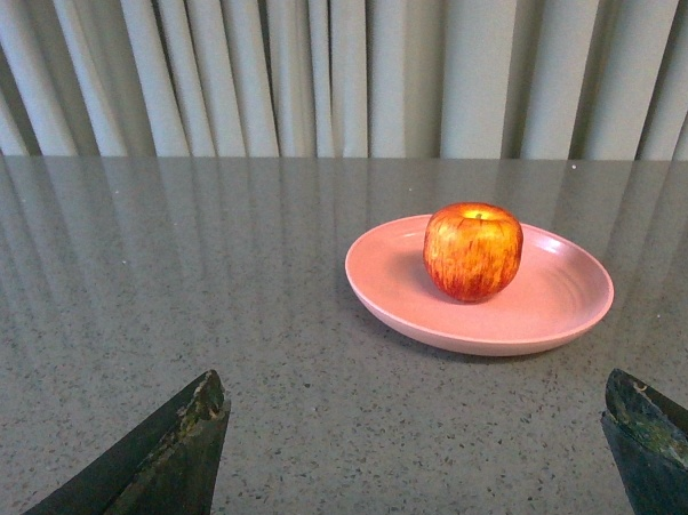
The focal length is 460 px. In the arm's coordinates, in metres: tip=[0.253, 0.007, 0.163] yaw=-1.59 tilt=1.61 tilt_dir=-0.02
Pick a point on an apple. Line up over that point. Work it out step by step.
Apple: pixel (471, 251)
Spot straight below the gripper: below the picture
Offset right in the picture ≈ 0.064 m
Offset up in the picture ≈ 0.198 m
Picture right, in the arm's axes = (cos(yaw), sin(yaw)) = (cos(-1.59), sin(-1.59)) = (-0.019, -1.000)
Picture up, in the arm's axes = (-sin(yaw), cos(yaw)) = (1.000, -0.019)
Move = offset right × picture right + offset up × picture up = 0.064 × (-0.019, -1.000) + 0.198 × (1.000, -0.019) = (0.197, -0.068) m
Goal = tip + move = (0.253, 0.007) + (0.197, -0.068) = (0.450, -0.061) m
Distance to move = √(0.197² + (-0.068)²) = 0.208 m
Lined up before moving (within 0.02 m)? 0.208 ≥ 0.02, so no
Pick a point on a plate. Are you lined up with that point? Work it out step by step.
Plate: pixel (548, 314)
Spot straight below the gripper: below the picture
Offset right in the picture ≈ 0.126 m
Offset up in the picture ≈ 0.198 m
Picture right, in the arm's axes = (cos(yaw), sin(yaw)) = (cos(-1.59), sin(-1.59)) = (-0.019, -1.000)
Picture up, in the arm's axes = (-sin(yaw), cos(yaw)) = (1.000, -0.019)
Move = offset right × picture right + offset up × picture up = 0.126 × (-0.019, -1.000) + 0.198 × (1.000, -0.019) = (0.196, -0.130) m
Goal = tip + move = (0.253, 0.007) + (0.196, -0.130) = (0.449, -0.123) m
Distance to move = √(0.196² + (-0.130)²) = 0.235 m
Lined up (within 0.02 m)? 0.235 ≥ 0.02, so no
